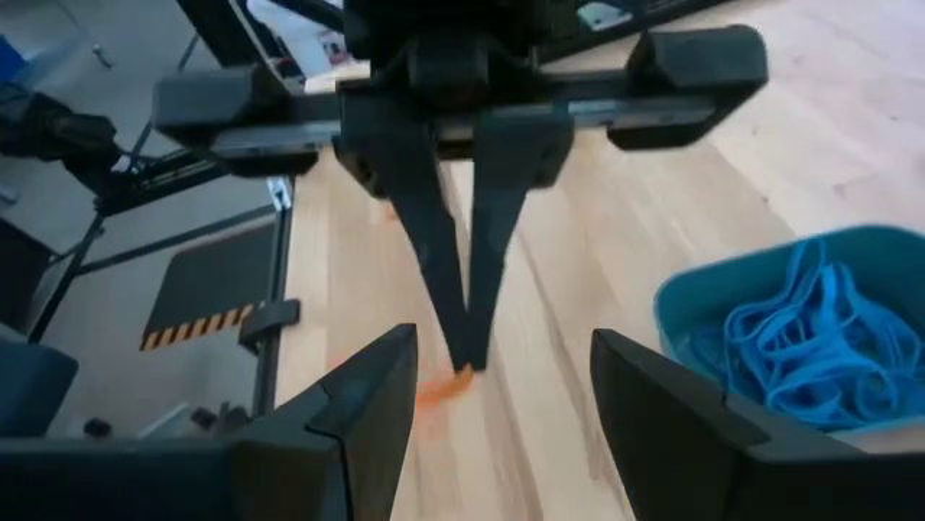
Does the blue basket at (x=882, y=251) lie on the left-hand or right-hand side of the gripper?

From what I can see, right.

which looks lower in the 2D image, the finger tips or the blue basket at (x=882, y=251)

The finger tips are lower in the 2D image.

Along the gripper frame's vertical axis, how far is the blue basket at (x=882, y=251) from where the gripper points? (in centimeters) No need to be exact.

It's 3 cm down.

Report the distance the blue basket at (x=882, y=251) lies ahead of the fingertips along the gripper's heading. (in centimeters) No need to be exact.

Looks like 16 cm.

